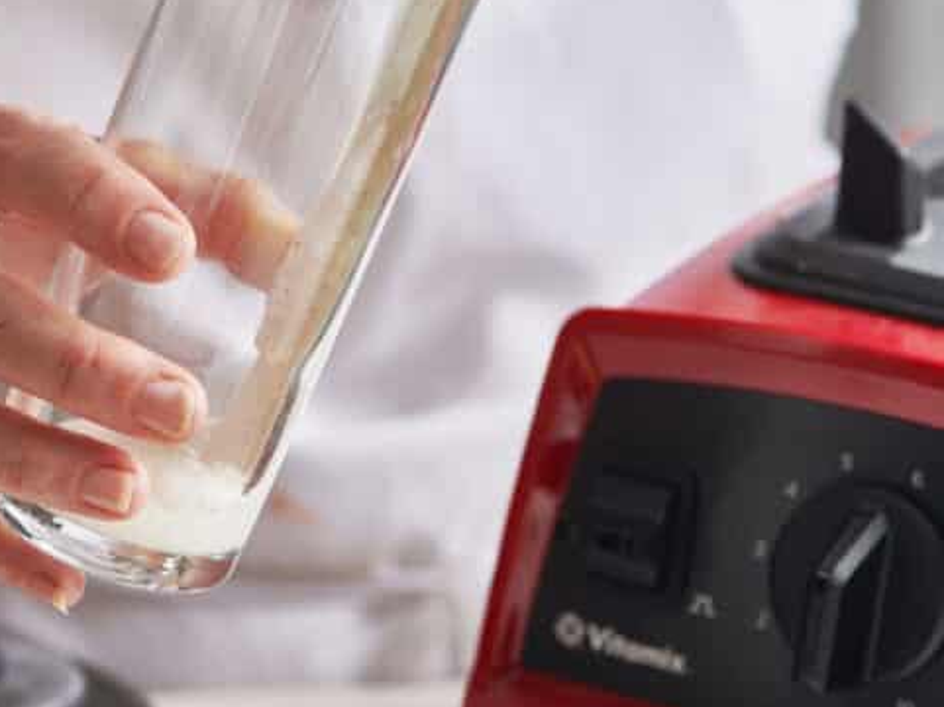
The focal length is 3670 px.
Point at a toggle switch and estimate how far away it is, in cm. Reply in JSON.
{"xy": [630, 531], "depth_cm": 69.7}
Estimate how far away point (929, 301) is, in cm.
70.0
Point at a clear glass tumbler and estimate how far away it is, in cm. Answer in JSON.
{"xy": [293, 87], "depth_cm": 64.6}
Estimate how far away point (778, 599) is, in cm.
68.1
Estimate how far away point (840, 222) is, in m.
0.735
